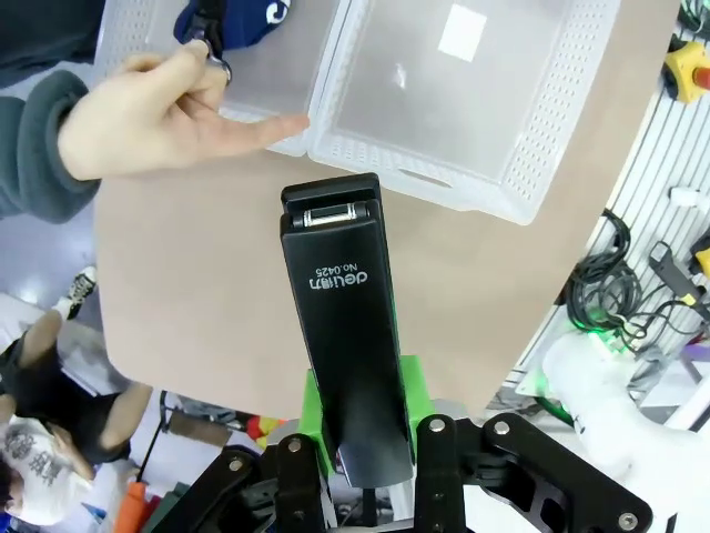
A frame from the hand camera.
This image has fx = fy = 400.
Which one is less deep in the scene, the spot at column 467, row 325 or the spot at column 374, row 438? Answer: the spot at column 374, row 438
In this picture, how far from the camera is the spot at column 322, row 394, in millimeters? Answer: 121 millimeters
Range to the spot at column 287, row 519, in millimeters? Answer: 77 millimeters
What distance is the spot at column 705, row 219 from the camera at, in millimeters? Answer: 549 millimeters
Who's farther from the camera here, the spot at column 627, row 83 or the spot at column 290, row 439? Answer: the spot at column 627, row 83
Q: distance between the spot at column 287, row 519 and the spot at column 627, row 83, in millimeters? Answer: 487 millimeters
